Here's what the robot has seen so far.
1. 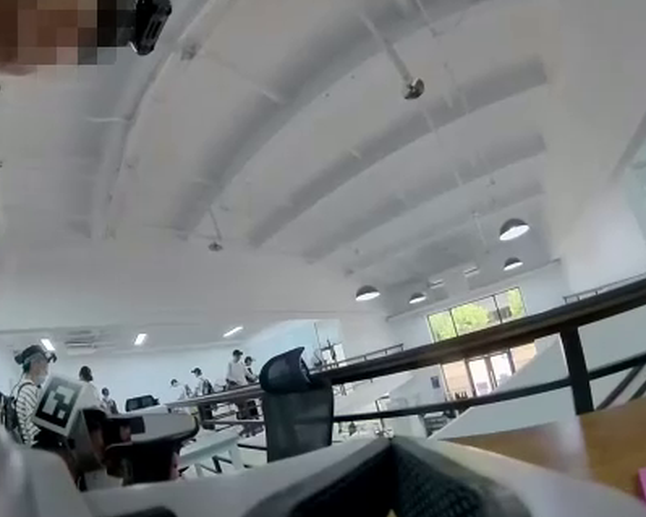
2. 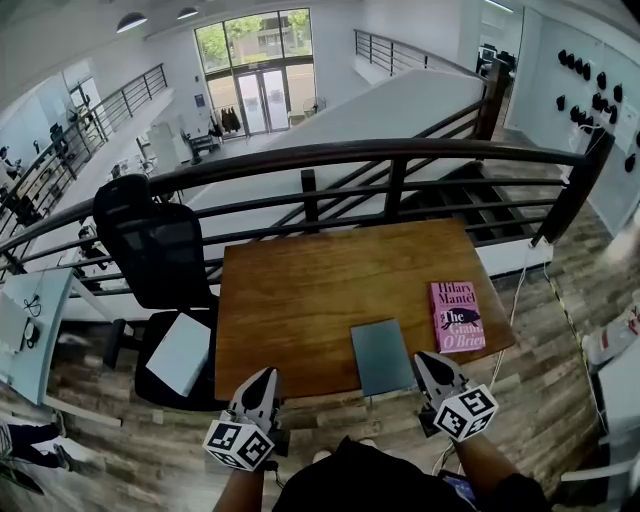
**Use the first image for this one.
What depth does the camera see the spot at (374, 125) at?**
Approximately 10.3ft

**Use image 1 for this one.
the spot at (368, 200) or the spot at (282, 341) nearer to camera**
The spot at (368, 200)

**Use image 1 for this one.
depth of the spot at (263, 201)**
Approximately 13.8ft

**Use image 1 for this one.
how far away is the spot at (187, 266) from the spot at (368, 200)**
Approximately 11.9ft

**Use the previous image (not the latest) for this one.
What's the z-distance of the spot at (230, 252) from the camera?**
Approximately 16.7ft

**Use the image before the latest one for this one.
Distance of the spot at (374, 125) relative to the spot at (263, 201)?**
Approximately 6.9ft

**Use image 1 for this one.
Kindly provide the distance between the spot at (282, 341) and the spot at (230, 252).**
Approximately 7.3ft

